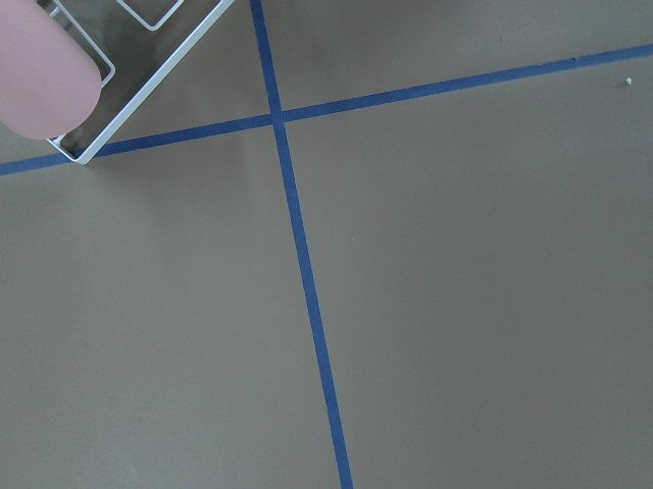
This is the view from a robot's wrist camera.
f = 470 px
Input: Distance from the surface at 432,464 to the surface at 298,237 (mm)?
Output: approx. 224mm
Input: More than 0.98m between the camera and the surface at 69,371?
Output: no
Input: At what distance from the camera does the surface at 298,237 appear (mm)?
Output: approx. 405mm
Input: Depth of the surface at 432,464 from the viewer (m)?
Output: approx. 0.403m
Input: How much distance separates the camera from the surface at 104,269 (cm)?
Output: approx. 40.1cm
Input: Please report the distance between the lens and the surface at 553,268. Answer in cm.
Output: approx. 40.8cm
